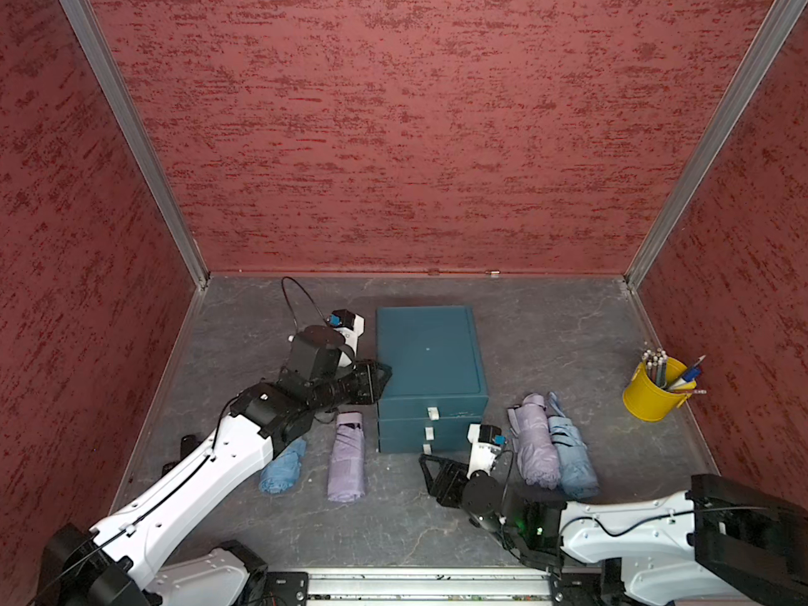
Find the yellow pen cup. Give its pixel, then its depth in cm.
(645, 400), 92.7 cm
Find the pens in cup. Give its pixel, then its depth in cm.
(655, 359), 85.7 cm
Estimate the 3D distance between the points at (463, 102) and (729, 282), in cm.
65.4
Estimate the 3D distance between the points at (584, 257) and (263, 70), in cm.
90.0
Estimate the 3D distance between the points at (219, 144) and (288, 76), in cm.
22.7
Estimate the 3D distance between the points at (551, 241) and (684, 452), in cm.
57.1
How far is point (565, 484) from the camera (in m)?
0.846
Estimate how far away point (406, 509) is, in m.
0.851
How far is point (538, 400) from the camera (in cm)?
94.2
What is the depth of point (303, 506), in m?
0.851
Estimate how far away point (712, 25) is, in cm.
80.2
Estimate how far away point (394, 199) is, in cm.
108.1
